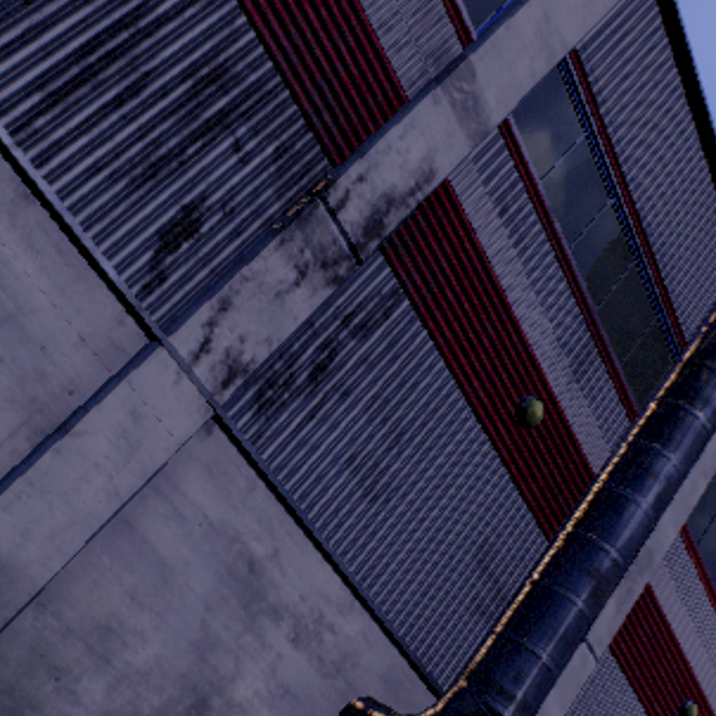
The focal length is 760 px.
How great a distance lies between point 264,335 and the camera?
8.22 m

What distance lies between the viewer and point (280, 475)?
8616mm

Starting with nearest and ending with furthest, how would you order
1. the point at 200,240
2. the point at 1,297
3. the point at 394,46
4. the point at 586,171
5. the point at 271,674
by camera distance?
1. the point at 1,297
2. the point at 200,240
3. the point at 271,674
4. the point at 394,46
5. the point at 586,171

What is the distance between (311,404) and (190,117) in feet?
10.9

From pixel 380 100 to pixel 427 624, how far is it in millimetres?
6753

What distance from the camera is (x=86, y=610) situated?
281 inches

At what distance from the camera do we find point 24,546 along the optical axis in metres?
6.59

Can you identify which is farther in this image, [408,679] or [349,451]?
[408,679]

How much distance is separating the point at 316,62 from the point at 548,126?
4.24m

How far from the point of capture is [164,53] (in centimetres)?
774

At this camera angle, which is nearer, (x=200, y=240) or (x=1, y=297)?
(x=1, y=297)

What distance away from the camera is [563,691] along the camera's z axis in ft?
38.7

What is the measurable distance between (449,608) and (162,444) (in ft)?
16.8

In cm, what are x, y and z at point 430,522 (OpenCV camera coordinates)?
(95, 227, 1016)

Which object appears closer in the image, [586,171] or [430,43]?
[430,43]

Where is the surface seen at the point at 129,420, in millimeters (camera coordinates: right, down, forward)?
(-2250, 635, 7239)

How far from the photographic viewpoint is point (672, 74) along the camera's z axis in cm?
1341

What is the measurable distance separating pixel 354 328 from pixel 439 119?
278 cm

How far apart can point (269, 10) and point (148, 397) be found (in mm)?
4324

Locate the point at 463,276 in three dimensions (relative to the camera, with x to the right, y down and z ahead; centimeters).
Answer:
(136, -102, 1045)

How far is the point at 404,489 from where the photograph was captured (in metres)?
9.85

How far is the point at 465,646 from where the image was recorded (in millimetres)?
10663

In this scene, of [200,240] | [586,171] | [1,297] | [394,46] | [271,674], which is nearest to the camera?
[1,297]
